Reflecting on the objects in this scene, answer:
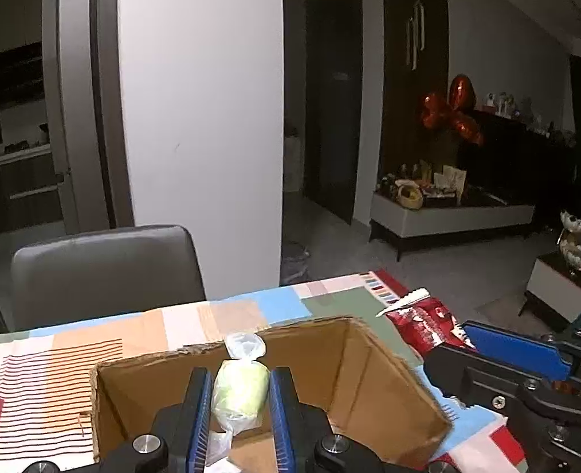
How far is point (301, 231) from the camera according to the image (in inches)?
109.52

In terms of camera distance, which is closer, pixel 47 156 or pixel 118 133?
pixel 118 133

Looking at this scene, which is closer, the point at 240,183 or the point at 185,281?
the point at 185,281

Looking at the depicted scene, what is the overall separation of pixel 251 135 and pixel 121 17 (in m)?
0.653

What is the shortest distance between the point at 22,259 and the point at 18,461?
390mm

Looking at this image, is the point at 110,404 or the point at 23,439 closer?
the point at 110,404

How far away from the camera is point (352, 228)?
290.9cm

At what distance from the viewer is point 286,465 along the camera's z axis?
0.069m

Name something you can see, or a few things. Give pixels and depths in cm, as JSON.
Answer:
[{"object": "red snack packet", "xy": [431, 326], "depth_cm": 14.1}, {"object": "open cardboard box", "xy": [382, 403], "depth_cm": 27.6}, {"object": "grey chair", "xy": [107, 271], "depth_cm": 56.6}]

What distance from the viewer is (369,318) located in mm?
564

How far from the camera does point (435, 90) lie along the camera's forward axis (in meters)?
2.401

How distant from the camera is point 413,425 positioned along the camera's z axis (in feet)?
0.777

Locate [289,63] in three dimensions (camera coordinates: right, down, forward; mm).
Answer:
(38, -1747, 3258)

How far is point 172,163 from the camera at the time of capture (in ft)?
3.937

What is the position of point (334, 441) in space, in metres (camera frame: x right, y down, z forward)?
(0.012, 0.048, 0.074)

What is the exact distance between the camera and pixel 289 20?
120.70 inches

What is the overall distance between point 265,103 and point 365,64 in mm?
1568

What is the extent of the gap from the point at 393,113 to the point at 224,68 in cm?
159.9
